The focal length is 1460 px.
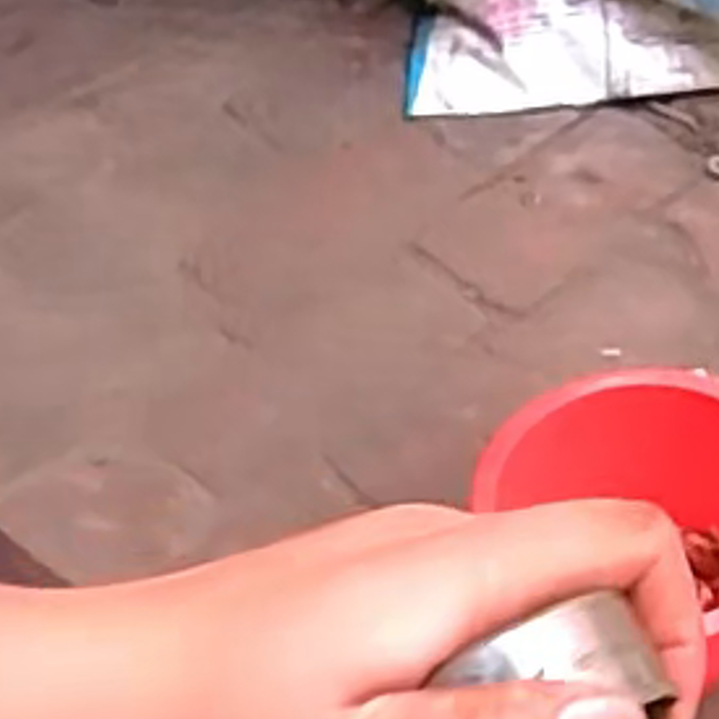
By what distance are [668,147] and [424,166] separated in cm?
18.7

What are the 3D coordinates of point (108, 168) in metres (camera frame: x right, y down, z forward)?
(-0.194, -0.149, 1.200)

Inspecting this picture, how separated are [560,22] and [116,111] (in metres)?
0.38

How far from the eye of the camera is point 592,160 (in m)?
1.11

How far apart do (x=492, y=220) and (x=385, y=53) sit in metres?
0.23

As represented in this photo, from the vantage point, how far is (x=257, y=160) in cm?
118.7

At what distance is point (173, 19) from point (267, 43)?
87mm

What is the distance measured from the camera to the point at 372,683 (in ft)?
0.82

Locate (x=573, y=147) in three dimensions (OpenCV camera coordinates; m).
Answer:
(0.164, -0.162, 1.122)

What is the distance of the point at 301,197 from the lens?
3.735 ft

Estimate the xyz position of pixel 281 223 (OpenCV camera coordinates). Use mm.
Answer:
(-57, -101, 1121)

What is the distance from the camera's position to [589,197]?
109.1cm

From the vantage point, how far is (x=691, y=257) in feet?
3.41

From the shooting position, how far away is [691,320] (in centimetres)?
100.6

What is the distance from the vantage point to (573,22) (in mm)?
1141

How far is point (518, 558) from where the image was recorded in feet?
0.87

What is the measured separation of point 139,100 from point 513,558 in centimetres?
104.1

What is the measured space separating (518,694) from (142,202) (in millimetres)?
969

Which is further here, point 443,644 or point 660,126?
point 660,126
